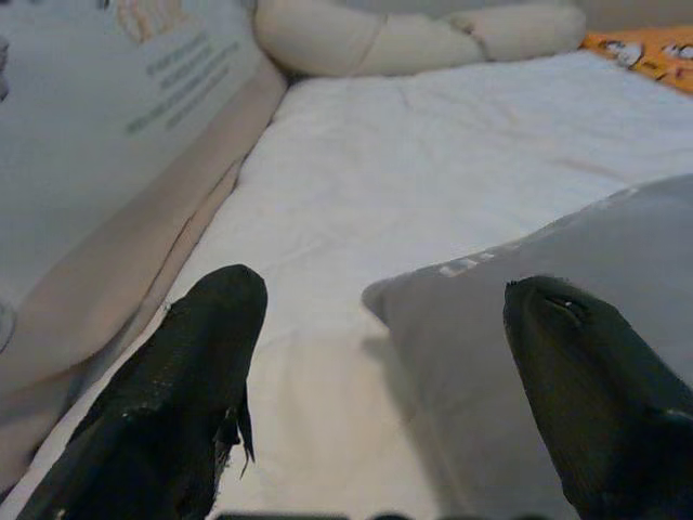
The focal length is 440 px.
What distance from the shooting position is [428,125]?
71.5 cm

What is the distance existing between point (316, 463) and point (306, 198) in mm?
346

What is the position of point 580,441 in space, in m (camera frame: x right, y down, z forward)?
(0.038, 0.029, 0.073)

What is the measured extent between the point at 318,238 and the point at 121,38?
295 millimetres

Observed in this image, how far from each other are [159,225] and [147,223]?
0.016m

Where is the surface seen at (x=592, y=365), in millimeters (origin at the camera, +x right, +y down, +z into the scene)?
(38, 16, 69)

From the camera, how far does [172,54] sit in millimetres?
551

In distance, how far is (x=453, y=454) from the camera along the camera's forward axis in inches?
7.85

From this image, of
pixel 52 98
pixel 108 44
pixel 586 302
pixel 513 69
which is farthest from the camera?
pixel 513 69

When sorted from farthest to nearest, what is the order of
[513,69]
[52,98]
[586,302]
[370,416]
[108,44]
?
[513,69] > [108,44] > [52,98] > [370,416] > [586,302]

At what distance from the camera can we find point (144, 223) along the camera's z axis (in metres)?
0.459

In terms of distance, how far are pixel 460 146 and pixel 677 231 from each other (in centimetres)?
45.2

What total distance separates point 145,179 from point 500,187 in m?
0.402

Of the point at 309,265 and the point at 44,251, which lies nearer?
the point at 44,251

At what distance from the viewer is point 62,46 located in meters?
0.384

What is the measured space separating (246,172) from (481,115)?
1.293ft

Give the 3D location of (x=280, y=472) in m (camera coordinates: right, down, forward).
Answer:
(-0.042, 0.127, 0.269)

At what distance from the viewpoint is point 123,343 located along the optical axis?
1.213 ft

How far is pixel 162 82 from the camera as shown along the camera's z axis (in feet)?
1.713

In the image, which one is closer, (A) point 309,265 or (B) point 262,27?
(A) point 309,265

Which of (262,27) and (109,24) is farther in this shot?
(262,27)

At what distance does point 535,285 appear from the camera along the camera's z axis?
9.0cm

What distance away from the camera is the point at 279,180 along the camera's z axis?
60.2cm
